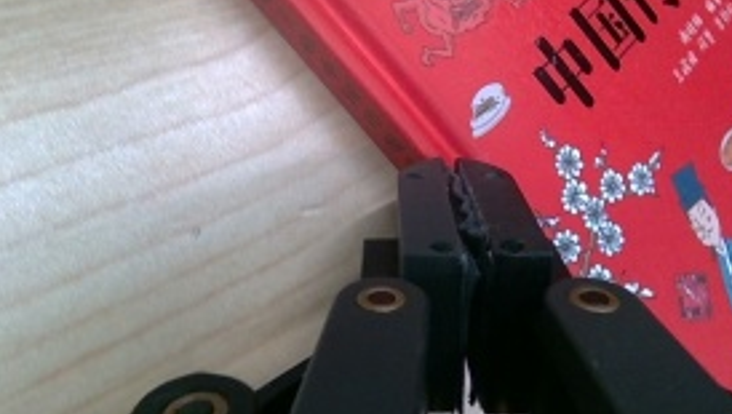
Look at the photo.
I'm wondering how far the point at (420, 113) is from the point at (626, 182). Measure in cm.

about 4.5 centimeters

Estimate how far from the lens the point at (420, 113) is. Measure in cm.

about 9.5 centimeters

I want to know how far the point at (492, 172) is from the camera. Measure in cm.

about 9.2 centimeters

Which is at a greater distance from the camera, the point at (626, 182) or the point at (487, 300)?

the point at (626, 182)

